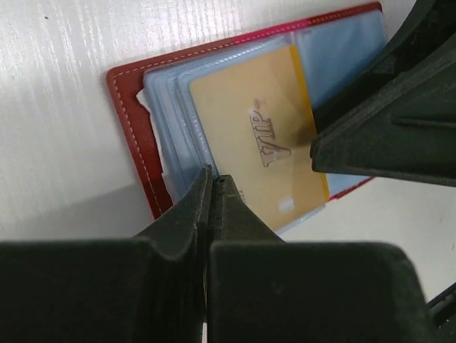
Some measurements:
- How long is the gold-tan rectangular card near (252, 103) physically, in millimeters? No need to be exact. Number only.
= 82
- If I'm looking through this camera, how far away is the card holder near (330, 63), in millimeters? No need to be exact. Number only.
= 176
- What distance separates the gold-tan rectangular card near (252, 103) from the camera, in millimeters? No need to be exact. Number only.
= 154
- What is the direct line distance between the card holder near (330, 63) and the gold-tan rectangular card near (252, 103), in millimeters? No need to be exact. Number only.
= 53
